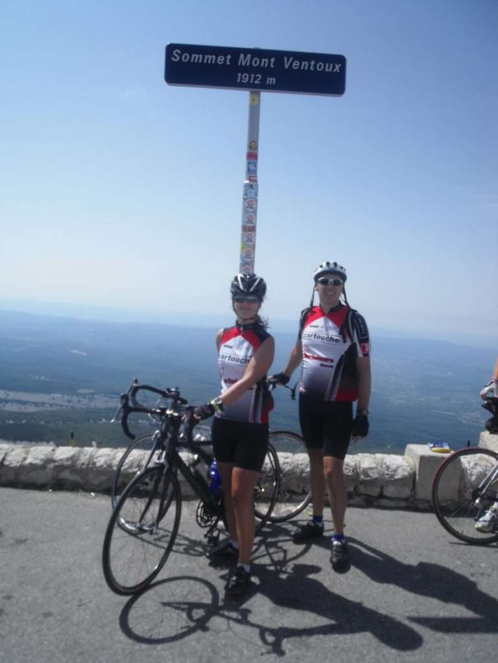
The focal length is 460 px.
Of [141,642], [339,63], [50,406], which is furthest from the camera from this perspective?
[50,406]

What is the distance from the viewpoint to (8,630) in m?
2.68

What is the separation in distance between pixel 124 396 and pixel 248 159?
105 inches

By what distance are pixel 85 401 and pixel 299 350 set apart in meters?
56.2

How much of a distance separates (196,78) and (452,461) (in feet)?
14.6

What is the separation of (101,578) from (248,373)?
5.84 ft

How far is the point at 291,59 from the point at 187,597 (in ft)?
15.3

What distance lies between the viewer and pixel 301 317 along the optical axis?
4.12 m

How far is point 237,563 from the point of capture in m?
3.52

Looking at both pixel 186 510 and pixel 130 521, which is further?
pixel 186 510

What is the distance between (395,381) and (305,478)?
78440 mm

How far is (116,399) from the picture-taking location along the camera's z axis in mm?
58031

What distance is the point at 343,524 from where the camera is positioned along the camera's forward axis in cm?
381

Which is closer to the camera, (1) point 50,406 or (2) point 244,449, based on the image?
(2) point 244,449

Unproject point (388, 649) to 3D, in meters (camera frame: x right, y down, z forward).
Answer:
(0.81, 1.85, 2.69)

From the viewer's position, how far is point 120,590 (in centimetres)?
301

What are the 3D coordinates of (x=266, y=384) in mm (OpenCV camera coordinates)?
(135, 404, 3484)

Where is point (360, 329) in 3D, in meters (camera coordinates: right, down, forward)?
(0.90, -0.02, 3.72)

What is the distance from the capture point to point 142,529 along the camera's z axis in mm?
3402

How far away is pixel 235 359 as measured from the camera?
341cm

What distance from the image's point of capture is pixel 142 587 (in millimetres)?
3154

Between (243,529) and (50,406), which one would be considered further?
(50,406)

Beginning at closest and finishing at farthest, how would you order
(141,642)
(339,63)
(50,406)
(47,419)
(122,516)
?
(141,642)
(122,516)
(339,63)
(47,419)
(50,406)
